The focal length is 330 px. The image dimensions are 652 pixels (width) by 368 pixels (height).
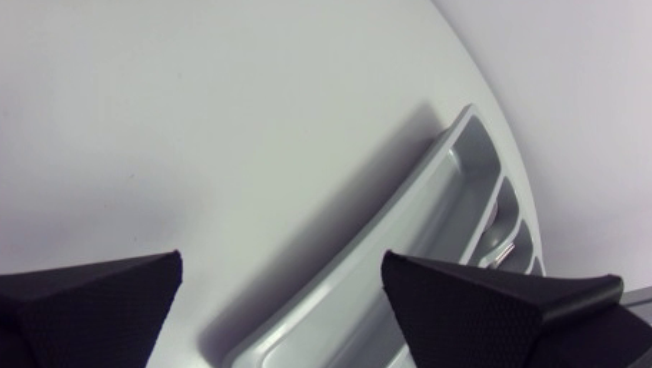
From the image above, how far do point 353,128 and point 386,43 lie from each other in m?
0.156

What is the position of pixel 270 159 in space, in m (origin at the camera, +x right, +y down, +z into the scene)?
(-0.039, -0.017, 0.231)

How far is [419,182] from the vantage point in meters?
0.244

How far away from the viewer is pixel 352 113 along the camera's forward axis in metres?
0.296

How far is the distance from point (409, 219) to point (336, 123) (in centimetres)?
11.4

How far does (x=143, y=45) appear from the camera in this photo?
0.190 meters

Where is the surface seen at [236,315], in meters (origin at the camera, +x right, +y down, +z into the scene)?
(-0.054, 0.083, 0.186)

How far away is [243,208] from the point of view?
0.209m

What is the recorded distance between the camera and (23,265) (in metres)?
0.115

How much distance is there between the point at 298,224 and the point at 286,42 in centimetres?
16.2

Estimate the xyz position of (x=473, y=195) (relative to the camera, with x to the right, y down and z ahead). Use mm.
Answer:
(165, 13, 336)

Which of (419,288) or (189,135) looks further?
(189,135)

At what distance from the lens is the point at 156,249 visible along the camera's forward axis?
0.168m

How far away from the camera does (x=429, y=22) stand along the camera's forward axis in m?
0.488

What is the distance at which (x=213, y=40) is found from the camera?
0.227m

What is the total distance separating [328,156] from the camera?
10.39 inches

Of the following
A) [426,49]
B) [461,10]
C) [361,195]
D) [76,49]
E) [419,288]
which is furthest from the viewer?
[461,10]

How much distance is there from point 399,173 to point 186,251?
0.212 meters

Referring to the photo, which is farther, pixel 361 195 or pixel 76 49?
pixel 361 195

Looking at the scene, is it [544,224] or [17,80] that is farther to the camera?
[544,224]

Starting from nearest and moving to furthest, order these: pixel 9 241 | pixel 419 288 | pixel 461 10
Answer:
1. pixel 419 288
2. pixel 9 241
3. pixel 461 10

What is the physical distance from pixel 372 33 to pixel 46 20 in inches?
13.38

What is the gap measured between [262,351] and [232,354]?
1.6 cm
